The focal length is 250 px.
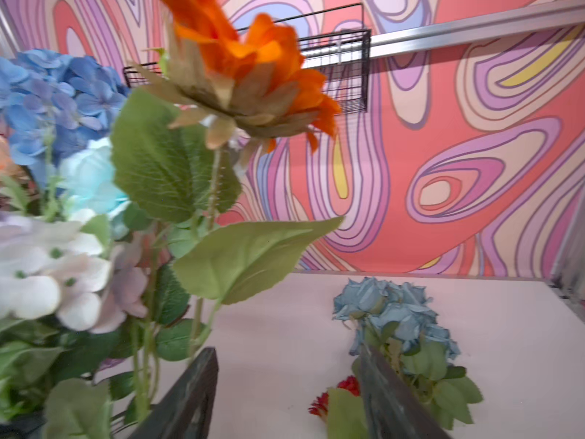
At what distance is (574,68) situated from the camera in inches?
16.07

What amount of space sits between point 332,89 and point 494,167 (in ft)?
1.15

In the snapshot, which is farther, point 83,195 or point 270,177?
point 270,177

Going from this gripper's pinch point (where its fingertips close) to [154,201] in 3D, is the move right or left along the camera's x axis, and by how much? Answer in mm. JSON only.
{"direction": "left", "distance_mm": 70}

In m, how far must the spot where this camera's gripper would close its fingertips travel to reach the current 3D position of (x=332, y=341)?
0.41

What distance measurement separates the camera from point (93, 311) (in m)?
0.13

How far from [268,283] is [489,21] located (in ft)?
1.64

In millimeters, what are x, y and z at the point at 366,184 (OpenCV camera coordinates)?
(166, -74, 560)

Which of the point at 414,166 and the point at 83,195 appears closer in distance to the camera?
the point at 83,195

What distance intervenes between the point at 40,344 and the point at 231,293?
0.320 ft

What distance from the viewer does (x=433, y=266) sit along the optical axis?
1.964 feet

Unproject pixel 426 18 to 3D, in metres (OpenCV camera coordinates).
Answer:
(0.229, -0.323, 0.424)

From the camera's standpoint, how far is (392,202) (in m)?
0.56

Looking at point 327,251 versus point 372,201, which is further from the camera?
point 327,251

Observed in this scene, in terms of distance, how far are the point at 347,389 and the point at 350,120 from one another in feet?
1.47

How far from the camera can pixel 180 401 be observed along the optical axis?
0.07 meters

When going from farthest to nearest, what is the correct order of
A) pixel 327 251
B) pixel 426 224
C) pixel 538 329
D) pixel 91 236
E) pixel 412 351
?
pixel 327 251 → pixel 426 224 → pixel 538 329 → pixel 412 351 → pixel 91 236

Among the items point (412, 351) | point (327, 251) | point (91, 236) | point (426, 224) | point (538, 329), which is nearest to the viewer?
point (91, 236)

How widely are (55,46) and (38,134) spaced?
0.56 metres

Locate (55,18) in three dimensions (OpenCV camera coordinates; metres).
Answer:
(-0.536, -0.426, 0.541)

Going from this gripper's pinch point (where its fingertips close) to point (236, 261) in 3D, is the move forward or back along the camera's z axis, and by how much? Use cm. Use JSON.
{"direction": "forward", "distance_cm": 3.0}

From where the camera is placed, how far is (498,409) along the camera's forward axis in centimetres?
33.9

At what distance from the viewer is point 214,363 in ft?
0.27

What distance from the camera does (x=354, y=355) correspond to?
427mm

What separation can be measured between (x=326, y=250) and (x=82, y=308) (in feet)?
1.83

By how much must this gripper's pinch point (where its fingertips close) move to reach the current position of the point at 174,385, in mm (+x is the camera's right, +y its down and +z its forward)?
(-31, -5, -24)

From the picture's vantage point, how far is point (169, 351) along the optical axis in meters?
0.19
